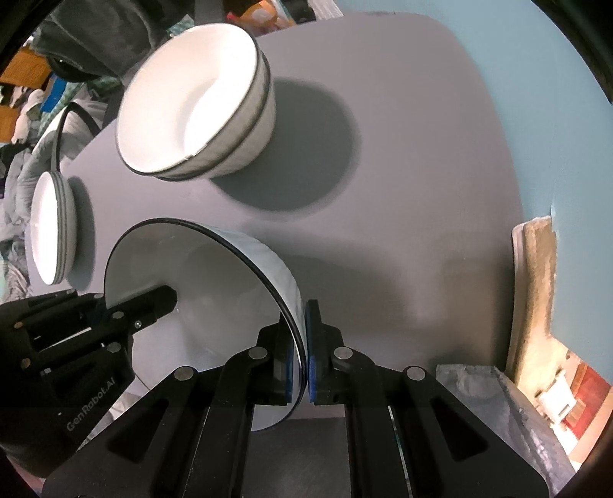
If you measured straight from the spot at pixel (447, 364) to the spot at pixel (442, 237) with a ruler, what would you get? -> Around 138 millimetres.
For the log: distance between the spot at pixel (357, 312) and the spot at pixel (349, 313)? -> About 8 millimetres.
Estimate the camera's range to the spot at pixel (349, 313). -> Around 211 millimetres.
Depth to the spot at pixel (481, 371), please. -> Approximately 166 millimetres.
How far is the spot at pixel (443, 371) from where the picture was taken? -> 188 millimetres or so.
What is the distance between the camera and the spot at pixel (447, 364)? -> Roughly 193 millimetres.
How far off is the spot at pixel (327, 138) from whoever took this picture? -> Estimated at 193 millimetres.
